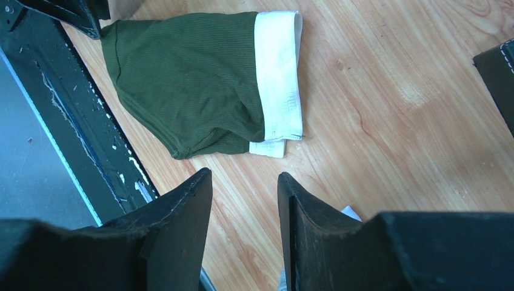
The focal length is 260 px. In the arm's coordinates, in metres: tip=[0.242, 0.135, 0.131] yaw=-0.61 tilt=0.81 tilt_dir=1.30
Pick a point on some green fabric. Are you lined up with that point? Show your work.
Green fabric: at (180, 59)
Spot straight below the gripper: (289, 147)
Offset right in the picture ≈ -0.118 m
Offset up in the picture ≈ 0.093 m
Picture right, in the arm's axes = (cos(yaw), sin(yaw)) = (cos(-0.61), sin(-0.61)) = (0.820, -0.573)
Picture up, in the arm's axes = (-sin(yaw), cos(yaw)) = (0.573, 0.820)
Move = offset right × picture right + offset up × picture up = -0.118 × (0.820, -0.573) + 0.093 × (0.573, 0.820) = (-0.043, 0.144) m
Goal = tip + move = (0.242, 0.135) + (-0.043, 0.144) = (0.199, 0.279) m
Distance to move = √((-0.043)² + 0.144²) = 0.150 m
Lined up (within 0.02 m)? 0.150 ≥ 0.02, so no
